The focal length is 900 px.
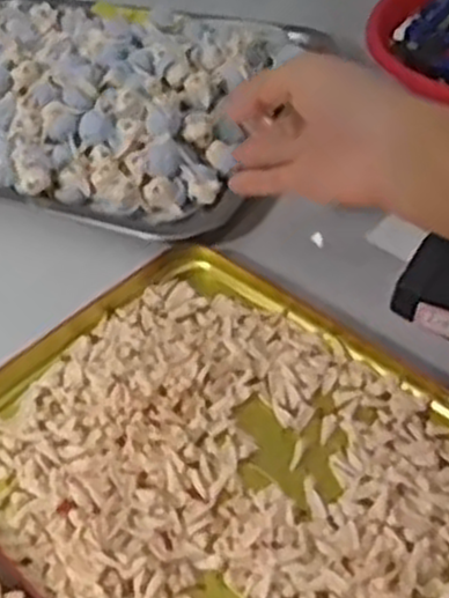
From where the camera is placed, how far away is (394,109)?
38.7 centimetres

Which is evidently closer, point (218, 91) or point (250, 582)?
point (250, 582)

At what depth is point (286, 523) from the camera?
415mm

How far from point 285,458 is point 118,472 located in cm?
8.0

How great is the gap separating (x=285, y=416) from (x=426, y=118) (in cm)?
16.8

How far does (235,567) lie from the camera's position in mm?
406

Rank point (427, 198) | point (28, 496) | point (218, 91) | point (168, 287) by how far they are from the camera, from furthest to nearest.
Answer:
point (218, 91) > point (168, 287) > point (28, 496) > point (427, 198)

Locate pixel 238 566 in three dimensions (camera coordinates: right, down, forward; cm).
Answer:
(0.6, 11.4, 40.6)

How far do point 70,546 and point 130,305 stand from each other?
154mm

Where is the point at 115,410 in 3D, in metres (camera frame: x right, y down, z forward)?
(-0.056, 0.056, 0.469)

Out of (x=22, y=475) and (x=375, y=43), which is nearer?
(x=22, y=475)

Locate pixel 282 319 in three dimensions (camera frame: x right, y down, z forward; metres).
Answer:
(0.032, 0.011, 0.506)

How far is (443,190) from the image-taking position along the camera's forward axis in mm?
387

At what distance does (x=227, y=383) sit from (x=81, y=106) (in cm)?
23.9

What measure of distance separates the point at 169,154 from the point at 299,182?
0.13 meters

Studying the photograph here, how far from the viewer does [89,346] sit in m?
0.51

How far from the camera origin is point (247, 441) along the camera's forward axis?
1.488ft

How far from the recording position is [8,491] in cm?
45.1

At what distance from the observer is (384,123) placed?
0.39 m

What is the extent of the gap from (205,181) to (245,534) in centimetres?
24.1

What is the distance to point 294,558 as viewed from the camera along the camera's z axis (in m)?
0.41

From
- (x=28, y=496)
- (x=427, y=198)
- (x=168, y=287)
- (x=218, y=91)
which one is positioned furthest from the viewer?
(x=218, y=91)

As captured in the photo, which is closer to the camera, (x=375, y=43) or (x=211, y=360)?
(x=211, y=360)
